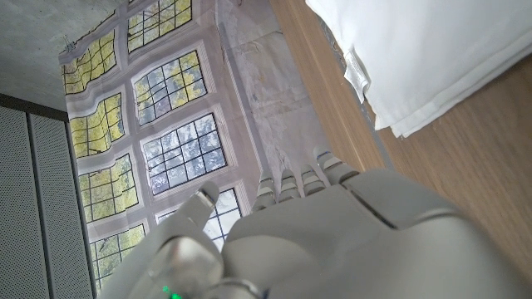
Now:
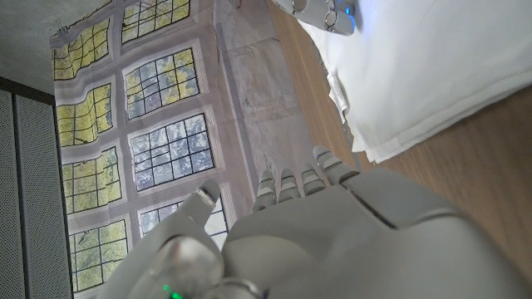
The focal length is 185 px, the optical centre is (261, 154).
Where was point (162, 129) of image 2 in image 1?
[173, 133]
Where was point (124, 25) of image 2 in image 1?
[129, 35]
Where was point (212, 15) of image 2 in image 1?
[214, 15]
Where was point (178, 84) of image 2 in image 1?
[185, 86]
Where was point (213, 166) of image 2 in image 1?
[225, 164]
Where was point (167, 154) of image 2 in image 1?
[180, 156]
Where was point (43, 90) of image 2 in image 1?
[55, 107]
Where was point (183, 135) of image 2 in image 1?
[194, 136]
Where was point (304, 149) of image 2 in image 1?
[316, 140]
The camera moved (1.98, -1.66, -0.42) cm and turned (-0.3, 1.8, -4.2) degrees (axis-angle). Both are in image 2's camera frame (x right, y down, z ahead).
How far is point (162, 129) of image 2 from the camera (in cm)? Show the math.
Match in image 1: (173, 133)
Lens distortion: small
Corrected for the turn = (173, 133) rotated by (0.3, -1.8, 4.2) degrees = (168, 125)
Parallax in x = 168 - 162 = 6 px, too small to triangulate
Depth by eye: about 61.1 cm
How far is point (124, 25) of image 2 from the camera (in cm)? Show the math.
Match in image 1: (129, 35)
Lens distortion: small, but non-square pixels can throw off triangulation
Depth by eye: about 71.6 cm
